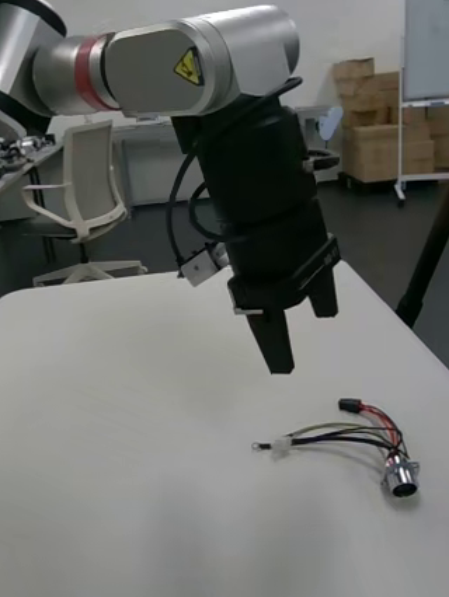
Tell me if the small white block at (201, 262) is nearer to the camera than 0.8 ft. No
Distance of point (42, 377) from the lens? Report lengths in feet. ~2.6 ft
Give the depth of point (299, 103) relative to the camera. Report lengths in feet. ~15.8 ft
